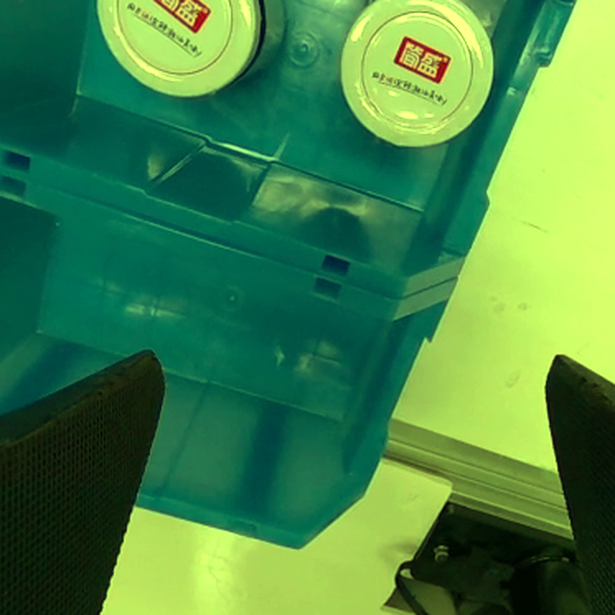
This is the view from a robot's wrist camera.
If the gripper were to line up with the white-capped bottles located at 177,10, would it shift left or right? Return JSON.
{"result": "left"}
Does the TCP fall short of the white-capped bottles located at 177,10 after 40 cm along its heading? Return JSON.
{"result": false}
